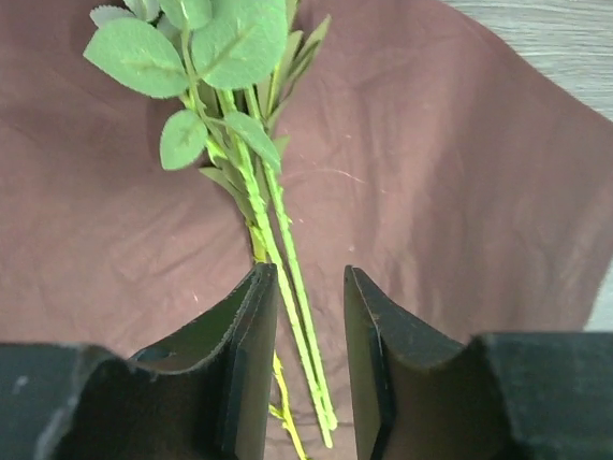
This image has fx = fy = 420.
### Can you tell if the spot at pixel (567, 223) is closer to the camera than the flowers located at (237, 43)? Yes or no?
No

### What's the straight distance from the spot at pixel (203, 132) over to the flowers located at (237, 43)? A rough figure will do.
4 centimetres

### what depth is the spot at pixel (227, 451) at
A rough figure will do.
7 centimetres

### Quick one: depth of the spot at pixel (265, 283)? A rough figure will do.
12 centimetres

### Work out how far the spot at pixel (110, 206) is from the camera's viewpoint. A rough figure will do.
20 centimetres

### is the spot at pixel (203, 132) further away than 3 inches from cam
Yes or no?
Yes

